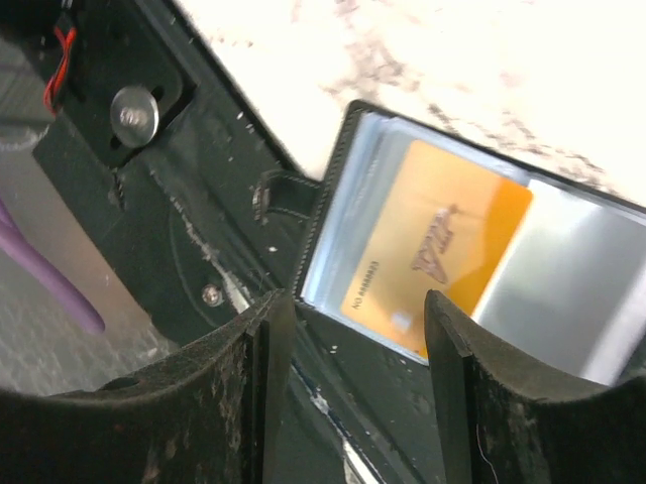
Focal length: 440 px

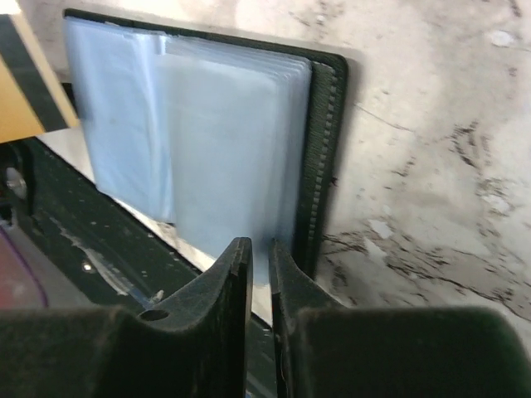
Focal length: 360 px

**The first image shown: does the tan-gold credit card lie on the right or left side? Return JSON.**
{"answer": "right"}

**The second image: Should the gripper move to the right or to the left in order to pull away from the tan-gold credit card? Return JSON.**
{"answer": "right"}

